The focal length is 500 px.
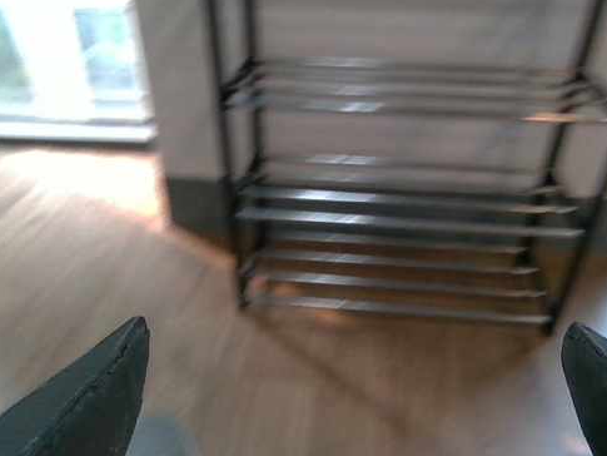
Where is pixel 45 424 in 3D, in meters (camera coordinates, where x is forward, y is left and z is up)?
(0.069, 0.035, -0.027)

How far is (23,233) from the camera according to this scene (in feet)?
3.229

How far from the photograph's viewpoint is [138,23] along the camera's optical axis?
788 mm

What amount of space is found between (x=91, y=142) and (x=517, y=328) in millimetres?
1060

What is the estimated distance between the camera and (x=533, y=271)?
78.8 centimetres

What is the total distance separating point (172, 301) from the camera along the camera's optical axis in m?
0.810

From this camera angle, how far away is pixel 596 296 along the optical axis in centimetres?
78.1

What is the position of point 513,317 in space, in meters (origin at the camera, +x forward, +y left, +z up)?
(0.733, -0.313, -0.133)

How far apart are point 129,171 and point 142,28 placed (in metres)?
0.408

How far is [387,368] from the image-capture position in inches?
27.13

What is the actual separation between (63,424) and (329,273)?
769 mm

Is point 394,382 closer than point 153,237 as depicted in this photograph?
Yes

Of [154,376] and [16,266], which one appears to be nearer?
[154,376]

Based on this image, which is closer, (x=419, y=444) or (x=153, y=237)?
(x=419, y=444)

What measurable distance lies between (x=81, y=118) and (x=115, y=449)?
4.810ft

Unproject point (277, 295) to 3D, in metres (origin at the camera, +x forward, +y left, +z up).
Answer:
(0.812, 0.042, -0.108)

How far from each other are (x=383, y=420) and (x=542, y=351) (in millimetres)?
256

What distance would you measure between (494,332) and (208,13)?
57.9 centimetres

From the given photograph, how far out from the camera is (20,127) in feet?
4.541

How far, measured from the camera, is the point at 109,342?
0.088 metres

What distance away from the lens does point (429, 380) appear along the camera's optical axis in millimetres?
673
